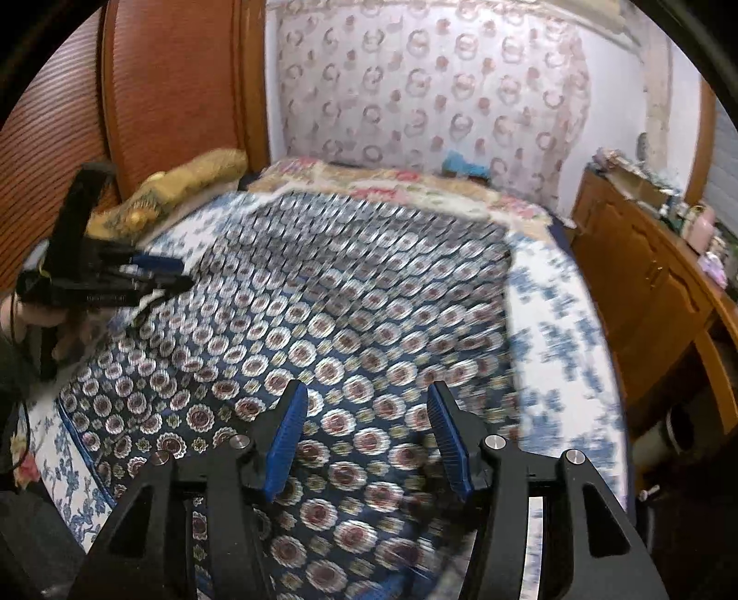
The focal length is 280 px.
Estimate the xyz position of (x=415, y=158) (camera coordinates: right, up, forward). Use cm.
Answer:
(37.5, 118.6, 186.8)

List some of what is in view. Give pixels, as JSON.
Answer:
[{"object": "wooden headboard", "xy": [175, 93]}]

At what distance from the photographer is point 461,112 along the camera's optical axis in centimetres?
154.4

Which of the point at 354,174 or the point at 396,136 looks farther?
the point at 396,136

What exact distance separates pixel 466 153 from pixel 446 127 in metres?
0.23

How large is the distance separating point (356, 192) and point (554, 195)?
1602 mm

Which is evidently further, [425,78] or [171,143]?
[425,78]

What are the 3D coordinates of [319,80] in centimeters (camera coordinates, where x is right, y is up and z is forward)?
(-34.1, 179.2, 159.3)

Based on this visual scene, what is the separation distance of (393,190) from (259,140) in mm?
772

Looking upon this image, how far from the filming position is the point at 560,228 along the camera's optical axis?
1147 millimetres

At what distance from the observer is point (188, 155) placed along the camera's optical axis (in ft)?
2.80

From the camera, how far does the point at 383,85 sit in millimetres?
1541

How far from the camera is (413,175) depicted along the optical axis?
4.466 ft

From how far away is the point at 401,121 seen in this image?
1.70 meters

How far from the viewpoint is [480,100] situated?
143.8 cm

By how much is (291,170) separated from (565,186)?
1928 millimetres

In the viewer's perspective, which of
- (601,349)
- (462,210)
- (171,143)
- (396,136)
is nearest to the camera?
(601,349)

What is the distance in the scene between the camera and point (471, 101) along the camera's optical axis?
1.46m
